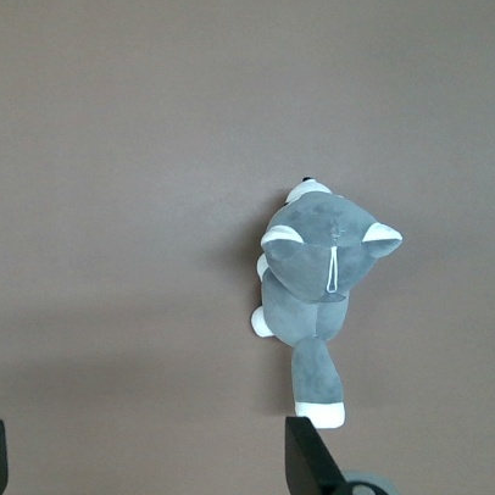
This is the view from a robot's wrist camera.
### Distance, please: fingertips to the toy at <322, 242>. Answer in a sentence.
Distance is 34.3 cm.

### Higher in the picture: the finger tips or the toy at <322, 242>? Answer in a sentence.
In the picture, the toy at <322, 242> appears higher than the finger tips.

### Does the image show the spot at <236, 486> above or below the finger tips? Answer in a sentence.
The spot at <236, 486> appears below the finger tips in the image.

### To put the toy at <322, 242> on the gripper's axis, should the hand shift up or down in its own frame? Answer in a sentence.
You'd move up.

